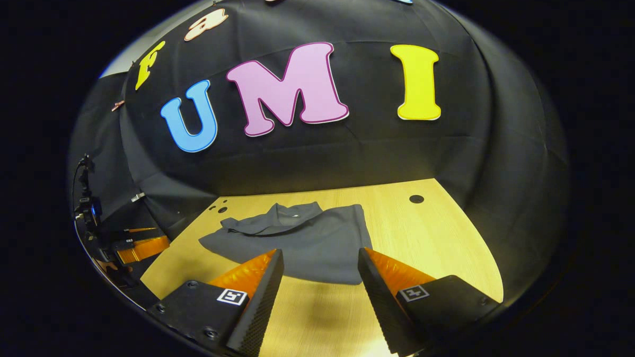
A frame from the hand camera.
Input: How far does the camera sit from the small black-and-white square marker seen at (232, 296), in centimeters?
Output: 6.0
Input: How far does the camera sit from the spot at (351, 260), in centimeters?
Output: 35.4
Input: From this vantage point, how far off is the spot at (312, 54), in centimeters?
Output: 37.3
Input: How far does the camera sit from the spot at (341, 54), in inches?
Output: 14.4
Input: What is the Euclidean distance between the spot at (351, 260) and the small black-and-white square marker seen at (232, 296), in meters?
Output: 0.352
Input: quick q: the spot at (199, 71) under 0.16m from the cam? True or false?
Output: False
